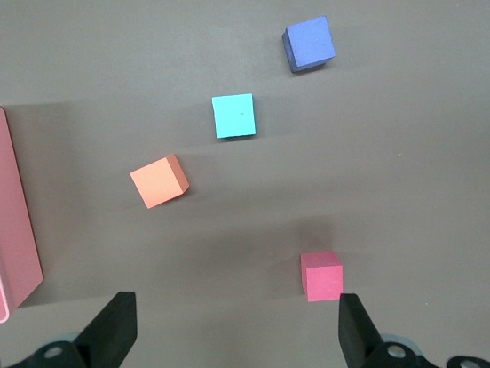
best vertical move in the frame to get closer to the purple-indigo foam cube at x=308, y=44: up
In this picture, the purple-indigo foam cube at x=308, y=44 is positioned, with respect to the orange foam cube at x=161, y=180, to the right.
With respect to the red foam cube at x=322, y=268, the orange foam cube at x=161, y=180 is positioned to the left in the frame.
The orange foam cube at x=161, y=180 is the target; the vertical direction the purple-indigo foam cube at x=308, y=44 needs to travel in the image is down.
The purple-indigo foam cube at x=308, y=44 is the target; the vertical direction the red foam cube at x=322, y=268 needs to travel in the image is up.
